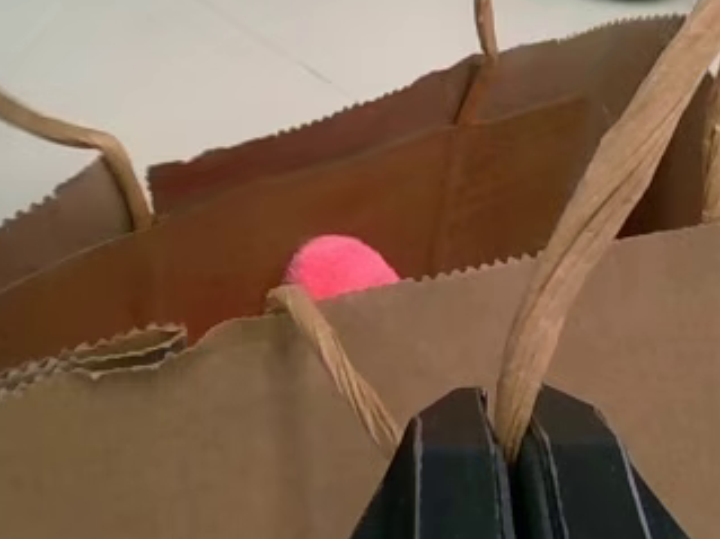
1. If you measured straight from point [712, 420] to point [294, 370] with a ruler, what would you get? [centimeters] Just the number.
7.6
2. If you measured straight from point [242, 488] to point [217, 526] with a ruler, what would you get? [centimeters] Just the number.
0.6
3. If you measured straight from point [578, 422] to point [407, 296] with a ruler, what would you get? [centimeters] Just the number.
4.0
4. From the camera's point of view, is point [294, 370] more than 6 centimetres away? Answer yes or no.
Yes
